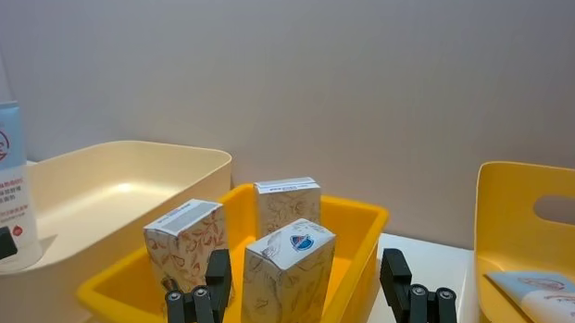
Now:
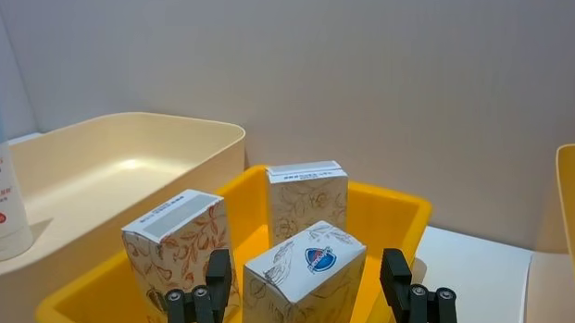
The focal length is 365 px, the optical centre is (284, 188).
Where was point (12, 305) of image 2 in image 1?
[48, 294]
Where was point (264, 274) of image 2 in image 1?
[261, 252]
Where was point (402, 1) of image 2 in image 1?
[360, 51]
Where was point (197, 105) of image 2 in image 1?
[188, 134]
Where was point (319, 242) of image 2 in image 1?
[301, 231]
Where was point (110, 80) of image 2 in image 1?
[106, 113]
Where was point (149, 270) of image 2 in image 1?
[166, 260]
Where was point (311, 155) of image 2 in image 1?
[289, 176]
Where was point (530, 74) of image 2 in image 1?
[459, 108]
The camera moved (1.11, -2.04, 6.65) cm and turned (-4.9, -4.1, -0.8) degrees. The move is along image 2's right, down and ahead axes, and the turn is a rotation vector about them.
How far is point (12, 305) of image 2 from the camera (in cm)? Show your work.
In image 1: (48, 294)
Lens distortion: small
Corrected for the turn = (48, 294) rotated by (4.9, 4.1, 0.8) degrees = (86, 254)
Shift in x = 86 − 12 = 74 px
Pixels from centre = 86 − 284 = -198 px
Depth = (focal length × move right − pixels from centre × move ahead) / shift = (365 × 1.11 − (-198) × 6.65) / 74 = (405.15 − (-1316.7)) / 74 = 1721.85 / 74 = 23.3 cm
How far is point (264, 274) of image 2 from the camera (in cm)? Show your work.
In image 1: (261, 252)
Lens distortion: small
Corrected for the turn = (261, 252) rotated by (4.9, 4.1, 0.8) degrees = (287, 220)
Shift in y = 220 − 274 = -54 px
Pixels from centre = 220 − 188 = 32 px
Depth = (focal length × move down − pixels from centre × move ahead) / shift = (365 × (-2.04) − 32 × 6.65) / (-54) = (-744.6 − 212.8) / (-54) = -957.4 / (-54) = 17.7 cm
